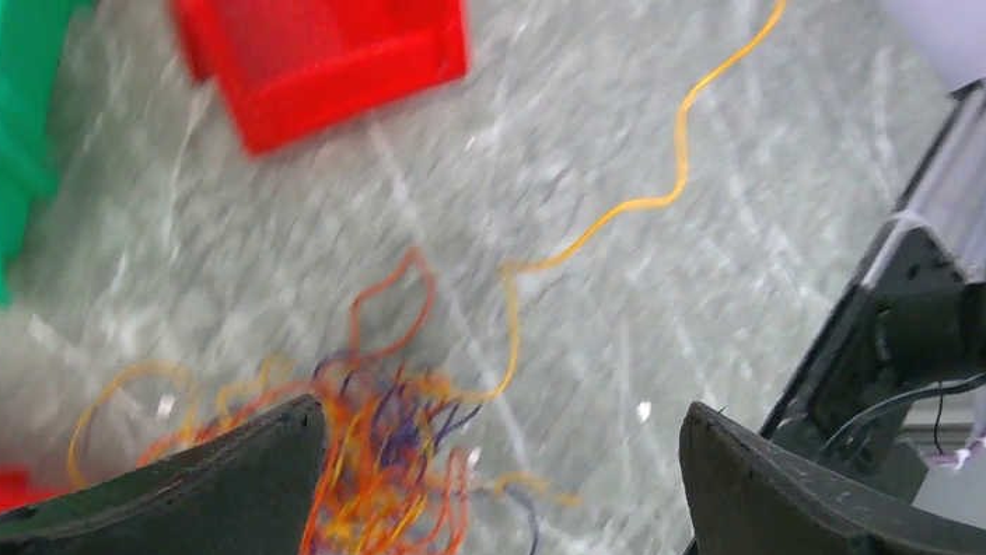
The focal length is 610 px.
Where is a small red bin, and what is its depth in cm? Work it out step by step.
Location: (364, 56)
Edge pixels: (195, 77), (462, 77)
Size in pixels = 462 - 195 = 267 px
Real size ≈ 12.7 cm
Depth = focal length · real size / size in pixels = 610 · 12.7 / 267 = 29.0 cm
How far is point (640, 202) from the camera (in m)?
0.377
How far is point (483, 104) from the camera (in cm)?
34.4
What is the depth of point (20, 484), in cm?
21.3
